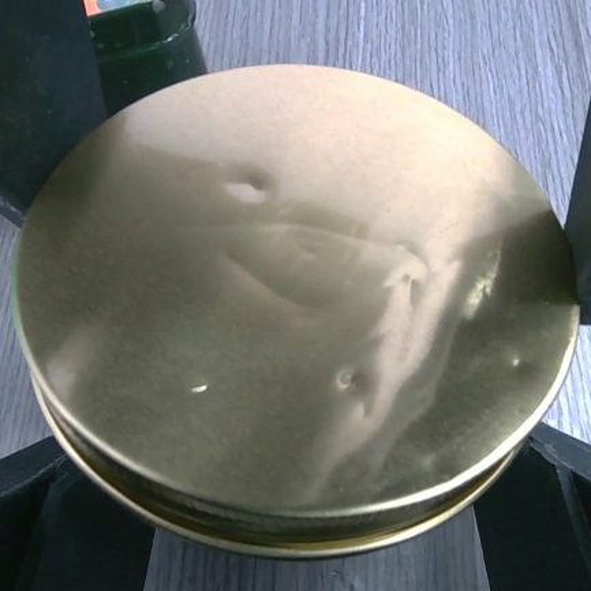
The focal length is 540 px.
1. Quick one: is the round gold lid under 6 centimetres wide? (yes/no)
no
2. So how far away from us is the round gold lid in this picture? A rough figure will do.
Its depth is about 8 centimetres.
